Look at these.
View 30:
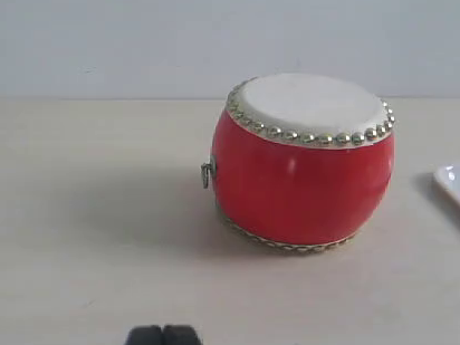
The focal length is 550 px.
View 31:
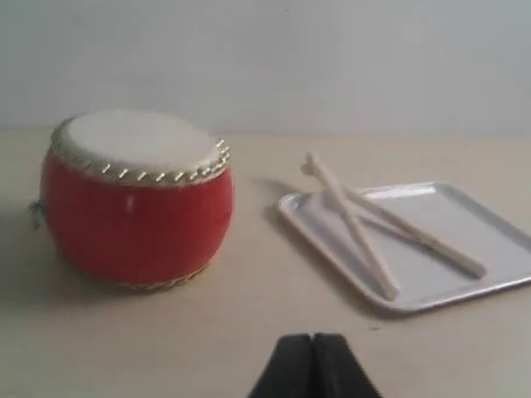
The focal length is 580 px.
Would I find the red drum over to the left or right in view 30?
right

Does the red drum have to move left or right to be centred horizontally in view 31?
right

